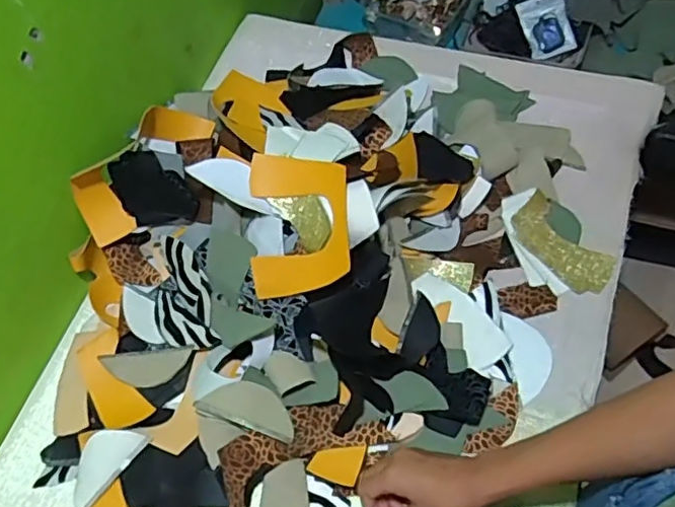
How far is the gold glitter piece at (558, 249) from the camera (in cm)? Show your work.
Edges: (516, 210), (604, 288)
Actual size ≈ 14.1 cm
Size in pixels = √((604 - 516)² + (288 - 210)²) = 118 px
Focal length ≈ 610 px
Distance from the camera = focal length × actual size / size in pixels = 610 × 14.1 / 118 = 72.9 cm
